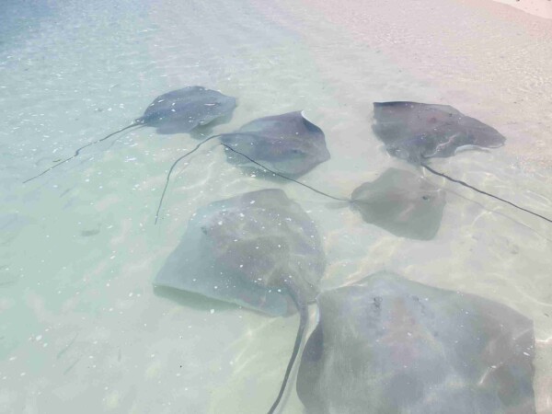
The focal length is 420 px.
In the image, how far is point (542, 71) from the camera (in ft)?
24.6

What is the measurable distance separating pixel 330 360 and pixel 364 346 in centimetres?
26

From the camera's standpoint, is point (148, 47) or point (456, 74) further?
point (148, 47)

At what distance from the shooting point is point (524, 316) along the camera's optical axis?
3529 mm

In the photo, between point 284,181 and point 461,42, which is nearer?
point 284,181

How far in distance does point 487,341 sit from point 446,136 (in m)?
3.21

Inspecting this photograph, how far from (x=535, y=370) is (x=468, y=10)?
960cm

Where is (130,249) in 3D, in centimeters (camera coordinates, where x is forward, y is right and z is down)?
(476, -166, 49)

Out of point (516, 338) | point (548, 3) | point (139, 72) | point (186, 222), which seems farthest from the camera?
point (548, 3)

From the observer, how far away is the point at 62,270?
4578 millimetres

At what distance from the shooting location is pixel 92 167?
19.4ft

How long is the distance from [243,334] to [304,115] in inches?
158

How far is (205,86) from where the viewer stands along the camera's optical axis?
25.5 ft

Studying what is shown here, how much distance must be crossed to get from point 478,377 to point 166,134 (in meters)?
5.20

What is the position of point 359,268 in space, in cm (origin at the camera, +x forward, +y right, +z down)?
(439, 88, 64)

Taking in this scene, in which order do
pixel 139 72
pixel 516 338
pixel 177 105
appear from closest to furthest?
pixel 516 338, pixel 177 105, pixel 139 72

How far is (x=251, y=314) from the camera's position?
3.98 meters

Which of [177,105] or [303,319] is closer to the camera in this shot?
[303,319]

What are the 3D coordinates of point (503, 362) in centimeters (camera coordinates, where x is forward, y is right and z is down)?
(293, 160, 109)

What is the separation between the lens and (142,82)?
7945 mm

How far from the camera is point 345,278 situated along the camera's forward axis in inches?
168

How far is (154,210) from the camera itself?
17.1 feet

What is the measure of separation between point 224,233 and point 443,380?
2.32 metres
